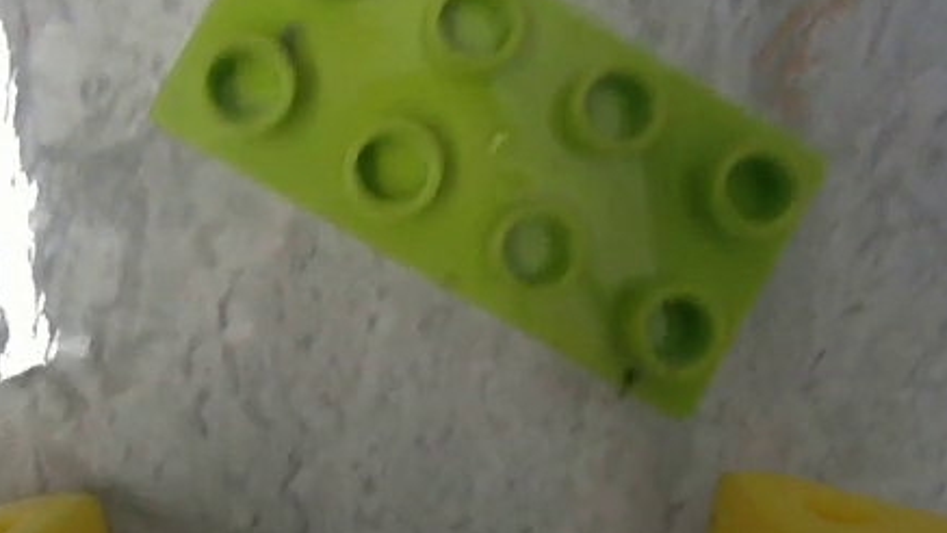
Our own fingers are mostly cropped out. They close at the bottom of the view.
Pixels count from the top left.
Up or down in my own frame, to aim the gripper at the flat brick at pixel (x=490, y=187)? up
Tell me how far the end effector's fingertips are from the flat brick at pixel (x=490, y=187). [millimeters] 38 mm
